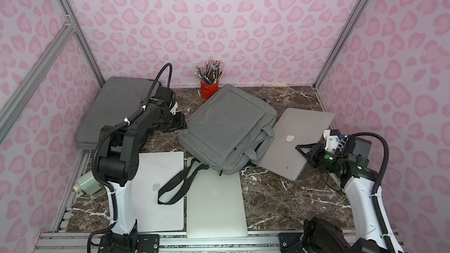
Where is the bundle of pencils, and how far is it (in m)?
(210, 75), 1.113 m
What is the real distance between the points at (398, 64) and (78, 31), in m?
1.254
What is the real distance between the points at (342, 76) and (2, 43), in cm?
133.2
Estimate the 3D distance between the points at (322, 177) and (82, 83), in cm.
114.9
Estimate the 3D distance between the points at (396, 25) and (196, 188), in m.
0.936
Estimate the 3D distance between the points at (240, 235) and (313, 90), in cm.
85.8
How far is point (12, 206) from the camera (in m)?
0.677
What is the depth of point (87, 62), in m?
1.099
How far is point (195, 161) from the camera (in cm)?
93.2
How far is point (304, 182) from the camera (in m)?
0.892
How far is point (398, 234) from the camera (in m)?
0.774
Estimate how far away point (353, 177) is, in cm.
55.2
